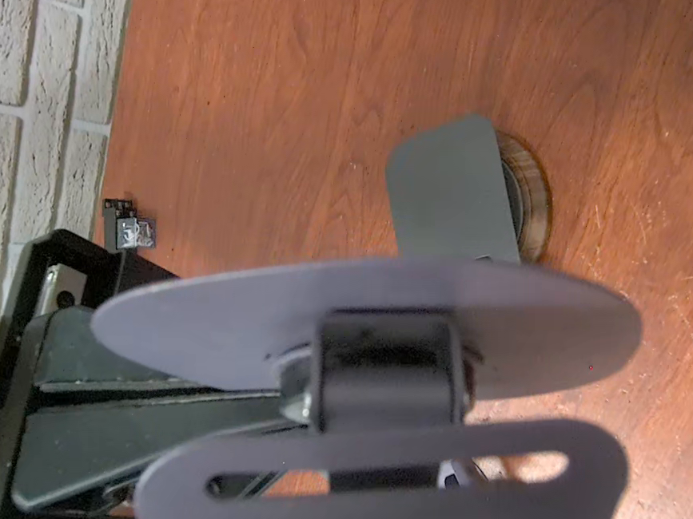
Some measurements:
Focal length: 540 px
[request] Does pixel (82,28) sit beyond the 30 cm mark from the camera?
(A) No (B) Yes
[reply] B
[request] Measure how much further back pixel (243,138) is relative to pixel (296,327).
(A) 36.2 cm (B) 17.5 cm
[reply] A
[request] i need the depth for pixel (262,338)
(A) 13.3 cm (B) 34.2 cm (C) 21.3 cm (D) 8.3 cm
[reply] D
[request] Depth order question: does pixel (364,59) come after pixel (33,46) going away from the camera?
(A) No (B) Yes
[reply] A
